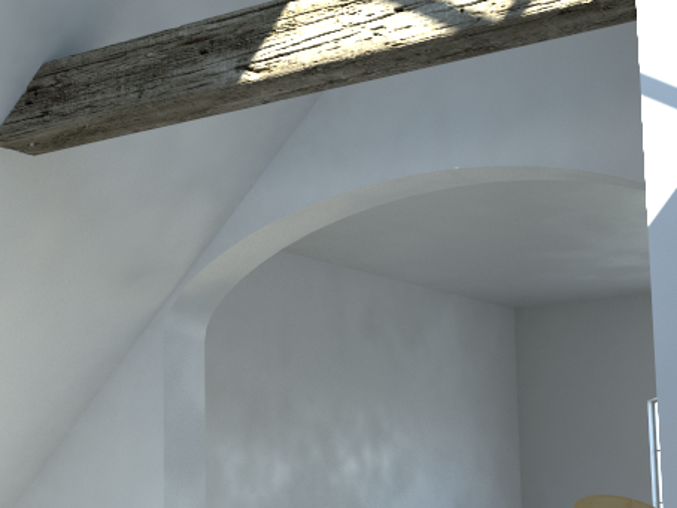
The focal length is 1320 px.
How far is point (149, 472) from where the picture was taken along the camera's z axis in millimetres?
5702

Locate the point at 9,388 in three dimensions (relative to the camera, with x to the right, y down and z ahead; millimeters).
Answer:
(-1330, 553, 5571)

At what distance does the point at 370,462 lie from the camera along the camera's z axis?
869cm

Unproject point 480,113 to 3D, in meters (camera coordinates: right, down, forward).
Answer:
(0.54, -0.53, 5.01)

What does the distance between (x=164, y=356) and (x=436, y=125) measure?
1.59 meters

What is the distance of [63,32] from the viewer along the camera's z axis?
177 inches

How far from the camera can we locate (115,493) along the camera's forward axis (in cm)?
580

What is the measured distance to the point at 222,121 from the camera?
5.23 m

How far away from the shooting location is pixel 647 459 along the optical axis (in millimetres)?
9761

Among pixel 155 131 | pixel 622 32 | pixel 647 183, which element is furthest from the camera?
pixel 155 131

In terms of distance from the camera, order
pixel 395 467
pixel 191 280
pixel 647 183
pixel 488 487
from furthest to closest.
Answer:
pixel 488 487, pixel 395 467, pixel 191 280, pixel 647 183

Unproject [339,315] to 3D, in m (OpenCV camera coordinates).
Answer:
(0.01, 0.40, 8.63)

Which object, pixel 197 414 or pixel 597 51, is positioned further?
pixel 197 414

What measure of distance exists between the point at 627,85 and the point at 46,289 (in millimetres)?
2355

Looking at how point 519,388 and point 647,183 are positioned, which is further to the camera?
point 519,388

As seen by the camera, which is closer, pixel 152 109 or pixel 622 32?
pixel 152 109

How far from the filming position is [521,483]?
34.0ft

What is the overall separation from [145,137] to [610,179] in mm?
1724

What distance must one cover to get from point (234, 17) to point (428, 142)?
4.10 feet

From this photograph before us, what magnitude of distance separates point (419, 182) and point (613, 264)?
386 centimetres

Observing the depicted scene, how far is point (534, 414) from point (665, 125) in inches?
292

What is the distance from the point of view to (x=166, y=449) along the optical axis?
569 centimetres

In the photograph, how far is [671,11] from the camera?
127 inches
